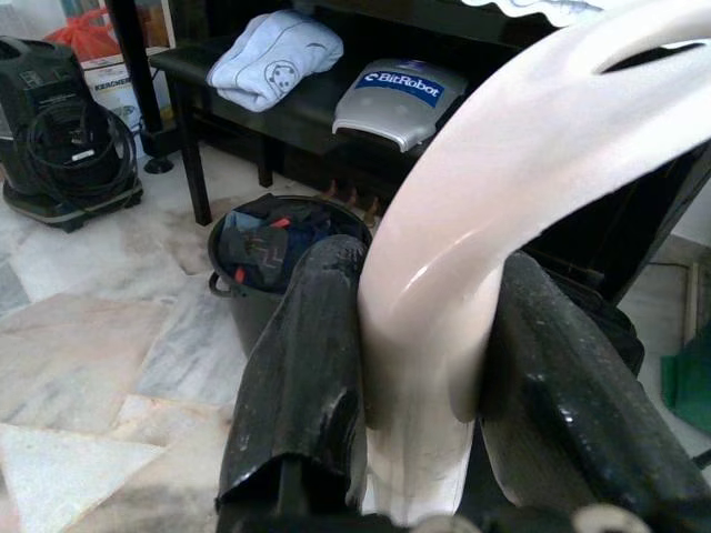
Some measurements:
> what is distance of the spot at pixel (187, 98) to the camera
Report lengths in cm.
In camera coordinates, the spot at pixel (187, 98) has a depth of 96.3 cm.
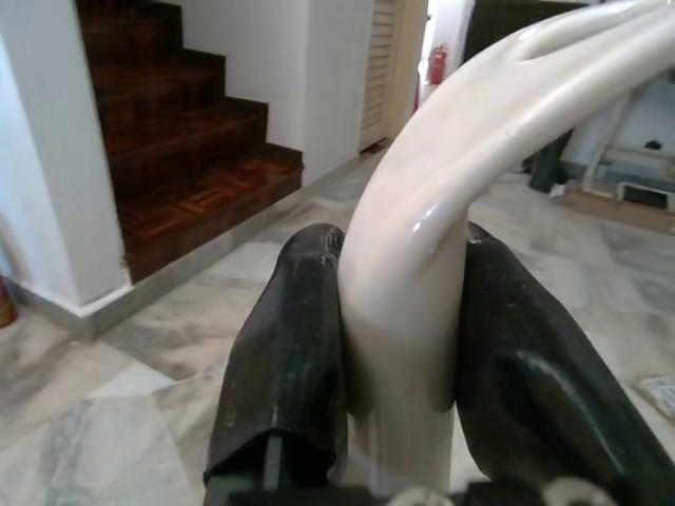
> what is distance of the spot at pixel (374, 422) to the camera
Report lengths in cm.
In camera coordinates, the spot at pixel (374, 422) has a depth of 7.2 cm.
